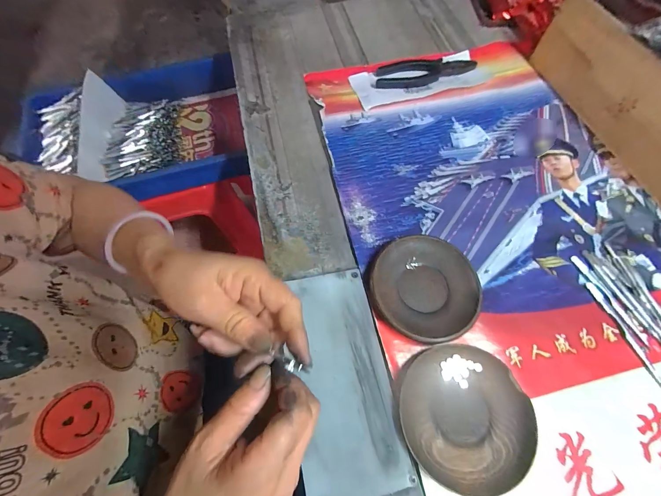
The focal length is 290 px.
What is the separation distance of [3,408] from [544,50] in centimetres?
71.7

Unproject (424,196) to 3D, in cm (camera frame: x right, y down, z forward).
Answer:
(12.0, -6.6, 36.7)

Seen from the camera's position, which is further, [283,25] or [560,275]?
[283,25]

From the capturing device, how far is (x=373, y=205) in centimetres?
36.1

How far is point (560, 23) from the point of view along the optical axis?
40.4cm

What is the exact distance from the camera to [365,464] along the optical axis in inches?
9.51

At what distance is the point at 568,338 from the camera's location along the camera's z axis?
298 mm

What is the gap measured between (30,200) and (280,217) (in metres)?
0.222

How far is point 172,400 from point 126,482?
78 mm

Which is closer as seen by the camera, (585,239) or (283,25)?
(585,239)

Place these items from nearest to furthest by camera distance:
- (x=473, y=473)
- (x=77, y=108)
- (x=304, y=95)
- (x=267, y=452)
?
(x=267, y=452) < (x=473, y=473) < (x=304, y=95) < (x=77, y=108)

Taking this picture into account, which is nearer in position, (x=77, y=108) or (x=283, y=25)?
(x=283, y=25)

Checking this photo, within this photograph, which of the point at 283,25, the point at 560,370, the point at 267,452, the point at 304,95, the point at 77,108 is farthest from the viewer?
the point at 77,108

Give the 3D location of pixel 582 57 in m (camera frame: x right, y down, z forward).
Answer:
(0.347, -0.263, 0.396)

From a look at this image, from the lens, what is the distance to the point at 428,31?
1.675ft

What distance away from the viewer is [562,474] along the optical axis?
25.1 cm

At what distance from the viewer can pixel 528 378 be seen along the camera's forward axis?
0.281 metres

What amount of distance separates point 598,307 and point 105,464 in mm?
479

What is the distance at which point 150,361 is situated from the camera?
11.85 inches

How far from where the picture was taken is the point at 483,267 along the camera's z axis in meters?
0.328

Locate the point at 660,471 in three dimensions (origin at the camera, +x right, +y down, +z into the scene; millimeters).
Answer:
(289, 196, 252)

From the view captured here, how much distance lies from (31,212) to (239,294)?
0.202m

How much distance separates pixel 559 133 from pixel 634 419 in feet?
1.175
